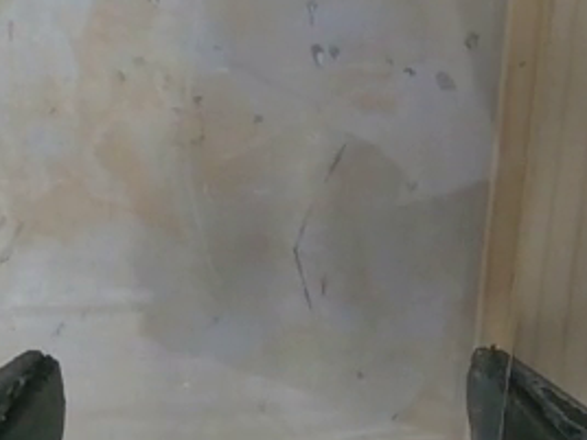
<question>For this image, determine the depth of point [303, 165]. In meters, please.</question>
<answer>Roughly 0.164 m.</answer>
<question>Give me the range from the camera to point [548, 331]. In meters, please.</question>
<answer>Roughly 0.158 m.</answer>
<question>Work out how far point [279, 377] is from the camera's viewpoint. In meters, please.</question>
<answer>Roughly 0.178 m.</answer>
<question>Report the point-to-point distance between point [458, 101] and point [279, 377]. In meters, please.</question>
<answer>Roughly 0.061 m.</answer>
<question>What's the 3D distance point [303, 165] to point [393, 294], in meters?</question>
<answer>Roughly 0.028 m.</answer>
<question>Distance between point [548, 331] and point [139, 71] please
In meters, please.</question>
<answer>Roughly 0.082 m.</answer>
<question>From this vantage point, how far off is point [329, 103], in meters?</question>
<answer>Roughly 0.160 m.</answer>
